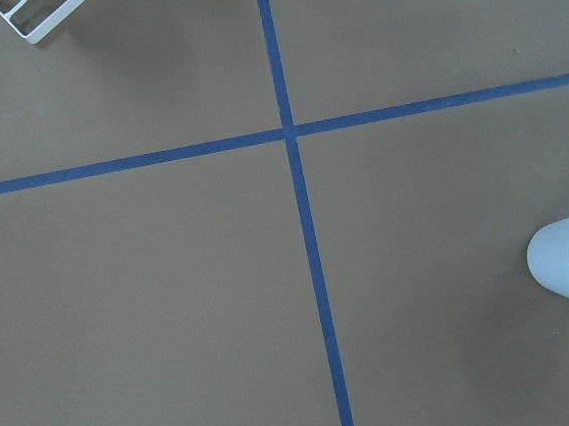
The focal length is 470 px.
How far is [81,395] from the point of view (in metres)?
0.389

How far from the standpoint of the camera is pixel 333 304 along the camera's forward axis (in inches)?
15.60

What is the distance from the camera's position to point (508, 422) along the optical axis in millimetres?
393

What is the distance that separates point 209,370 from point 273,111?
22.3 centimetres

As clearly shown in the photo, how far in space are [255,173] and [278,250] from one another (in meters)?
0.068

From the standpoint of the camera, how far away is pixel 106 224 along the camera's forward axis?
1.302 feet

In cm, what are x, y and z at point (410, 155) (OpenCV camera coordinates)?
(10.7, -4.9, 40.4)

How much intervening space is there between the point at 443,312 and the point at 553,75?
22.4cm

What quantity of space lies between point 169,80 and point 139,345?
8.91 inches

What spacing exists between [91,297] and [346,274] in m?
0.214

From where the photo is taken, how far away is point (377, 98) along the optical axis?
406 millimetres

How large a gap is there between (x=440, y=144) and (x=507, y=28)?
0.388ft

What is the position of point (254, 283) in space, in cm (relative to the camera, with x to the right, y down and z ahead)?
(-2.5, 5.9, 39.6)

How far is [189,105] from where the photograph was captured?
404 millimetres

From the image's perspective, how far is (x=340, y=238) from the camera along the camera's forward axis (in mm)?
399

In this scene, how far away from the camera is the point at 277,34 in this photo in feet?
1.341

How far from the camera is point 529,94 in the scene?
408mm

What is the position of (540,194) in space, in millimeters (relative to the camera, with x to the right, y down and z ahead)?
(216, -16, 404)
